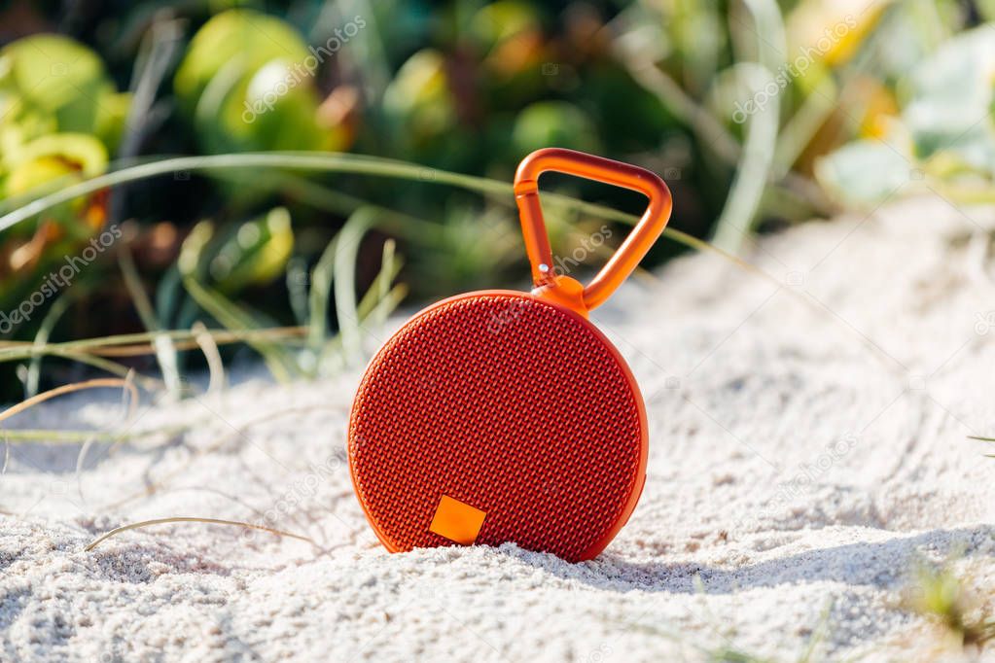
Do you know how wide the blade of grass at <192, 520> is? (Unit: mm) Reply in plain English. Around 2mm across.
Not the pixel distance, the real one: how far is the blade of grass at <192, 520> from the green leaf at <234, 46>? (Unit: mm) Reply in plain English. They're about 371mm apart.
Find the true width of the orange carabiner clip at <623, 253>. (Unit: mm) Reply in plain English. About 49mm, judging by the image.
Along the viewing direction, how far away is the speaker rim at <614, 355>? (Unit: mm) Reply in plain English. 449mm from the camera.
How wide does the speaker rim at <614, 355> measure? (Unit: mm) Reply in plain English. 93mm or so.
